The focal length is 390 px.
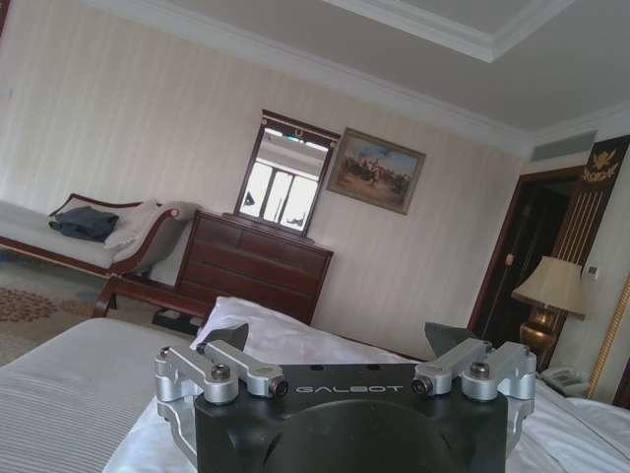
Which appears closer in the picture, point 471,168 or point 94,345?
point 94,345

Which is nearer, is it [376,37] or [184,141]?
[376,37]

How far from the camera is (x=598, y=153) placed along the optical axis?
2773 mm

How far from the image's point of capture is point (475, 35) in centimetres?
260.1

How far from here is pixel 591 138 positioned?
294.2 centimetres

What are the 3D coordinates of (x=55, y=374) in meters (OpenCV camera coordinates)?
(-0.730, 0.369, 1.075)

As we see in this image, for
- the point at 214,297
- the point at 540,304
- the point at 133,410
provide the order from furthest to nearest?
1. the point at 214,297
2. the point at 540,304
3. the point at 133,410

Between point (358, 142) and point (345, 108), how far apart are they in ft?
1.089

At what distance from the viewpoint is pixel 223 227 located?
310.8cm

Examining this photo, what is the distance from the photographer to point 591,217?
2.667 metres

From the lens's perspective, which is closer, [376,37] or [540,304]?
[540,304]

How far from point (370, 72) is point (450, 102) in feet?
2.606

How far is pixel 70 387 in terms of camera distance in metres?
1.044

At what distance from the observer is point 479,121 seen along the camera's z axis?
368.1 centimetres

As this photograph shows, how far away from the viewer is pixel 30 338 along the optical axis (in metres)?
2.051

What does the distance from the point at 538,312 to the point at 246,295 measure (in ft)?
6.983

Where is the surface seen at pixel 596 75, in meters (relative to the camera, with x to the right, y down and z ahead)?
(1.791, -1.075, 2.475)

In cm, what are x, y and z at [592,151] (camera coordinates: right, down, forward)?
(202.7, -67.5, 284.1)

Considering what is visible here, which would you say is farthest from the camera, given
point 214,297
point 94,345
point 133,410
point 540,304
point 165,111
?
point 165,111

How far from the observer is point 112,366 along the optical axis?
121.8 centimetres

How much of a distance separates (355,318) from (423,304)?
679mm

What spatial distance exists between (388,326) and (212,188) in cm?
210.9

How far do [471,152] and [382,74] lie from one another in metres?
1.132
